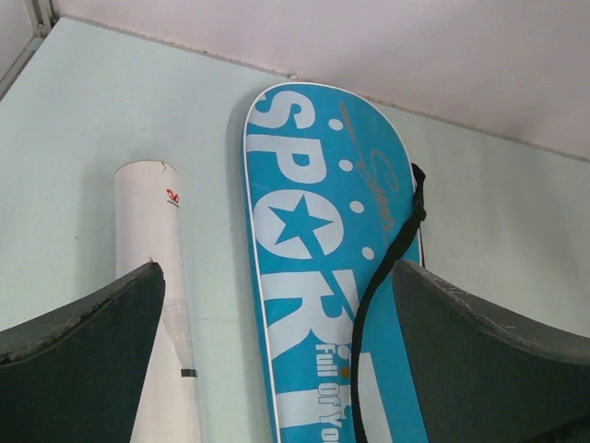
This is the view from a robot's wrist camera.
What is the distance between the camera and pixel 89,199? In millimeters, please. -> 423 mm.
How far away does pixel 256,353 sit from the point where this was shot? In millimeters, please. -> 389 mm.
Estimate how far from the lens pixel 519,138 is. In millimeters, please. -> 722 mm.
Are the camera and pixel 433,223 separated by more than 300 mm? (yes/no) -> Yes.
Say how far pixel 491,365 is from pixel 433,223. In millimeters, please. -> 491 mm.
